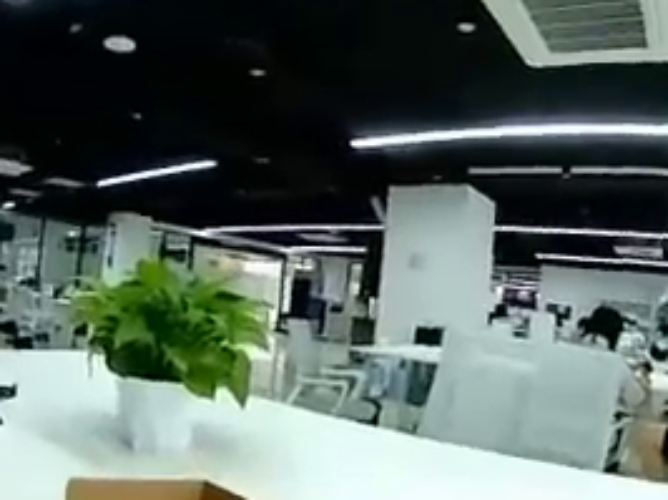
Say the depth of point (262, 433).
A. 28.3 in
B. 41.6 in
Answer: B
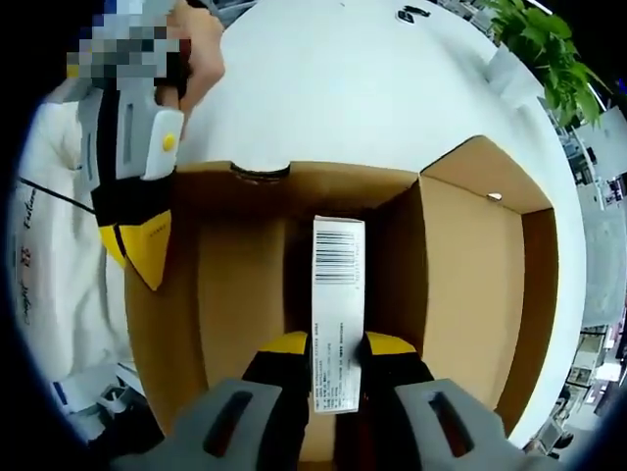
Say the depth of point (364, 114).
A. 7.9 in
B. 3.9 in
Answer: A
